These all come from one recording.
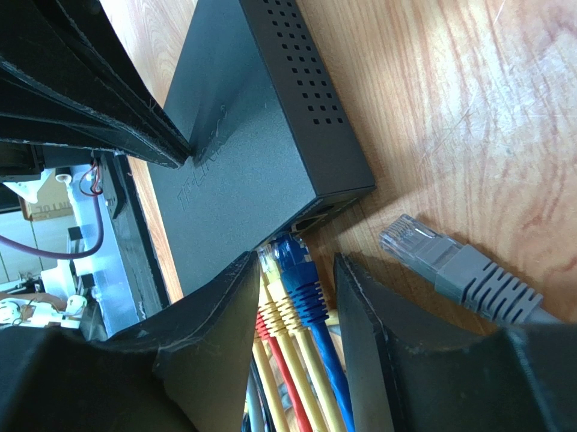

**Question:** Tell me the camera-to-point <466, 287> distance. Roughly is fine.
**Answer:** 10 cm.

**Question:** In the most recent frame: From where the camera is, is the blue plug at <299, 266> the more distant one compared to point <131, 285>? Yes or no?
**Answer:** No.

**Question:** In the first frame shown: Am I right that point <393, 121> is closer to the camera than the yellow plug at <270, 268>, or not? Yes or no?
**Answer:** Yes.

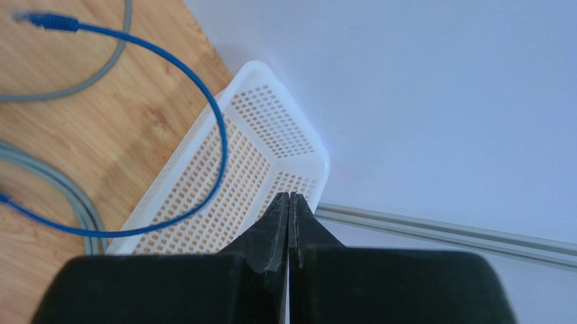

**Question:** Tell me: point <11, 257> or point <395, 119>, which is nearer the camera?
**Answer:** Point <11, 257>.

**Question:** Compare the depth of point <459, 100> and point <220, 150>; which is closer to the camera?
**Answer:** Point <459, 100>.

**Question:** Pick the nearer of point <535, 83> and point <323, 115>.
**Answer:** Point <535, 83>.

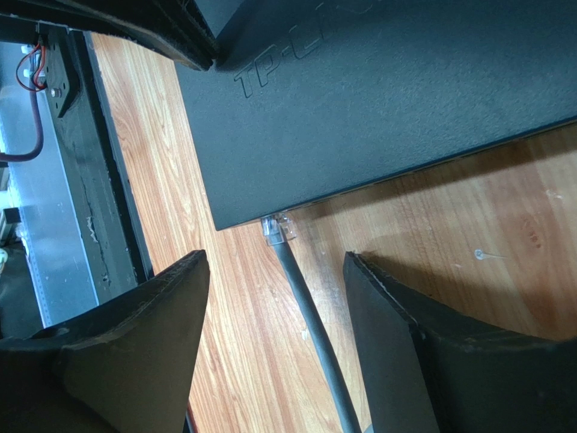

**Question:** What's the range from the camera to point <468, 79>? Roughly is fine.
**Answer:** 9 cm.

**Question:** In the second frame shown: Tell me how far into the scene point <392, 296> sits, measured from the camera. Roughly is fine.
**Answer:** 3 cm.

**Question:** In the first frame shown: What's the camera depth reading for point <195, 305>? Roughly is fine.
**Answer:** 9 cm.

